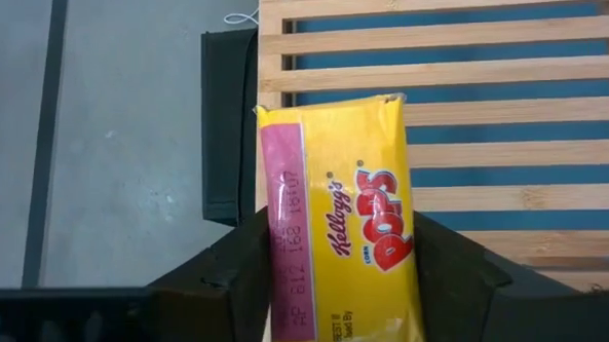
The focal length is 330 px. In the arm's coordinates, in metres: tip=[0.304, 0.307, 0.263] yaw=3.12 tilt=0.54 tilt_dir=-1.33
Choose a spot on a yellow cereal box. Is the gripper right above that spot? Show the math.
Yellow cereal box: pixel (346, 300)
Spot straight below the gripper: (337, 219)
Offset right in the picture ≈ 0.003 m
Offset up in the picture ≈ -0.020 m
Picture right, in the arm's axes = (cos(yaw), sin(yaw)) = (cos(3.12), sin(3.12)) = (-1.000, 0.022)
Picture up, in the arm's axes = (-sin(yaw), cos(yaw)) = (-0.022, -1.000)
Move = offset right · picture right + offset up · picture up = 0.003 · (-1.000, 0.022) + (-0.020) · (-0.022, -1.000) = (-0.003, 0.020) m
Target = tip + move = (0.304, 0.307) + (-0.003, 0.020) = (0.301, 0.327) m
Length of the move = √((-0.003)² + 0.020²) = 0.02022 m
Lined up (within 0.02 m)? 0.02022 ≥ 0.02, so no
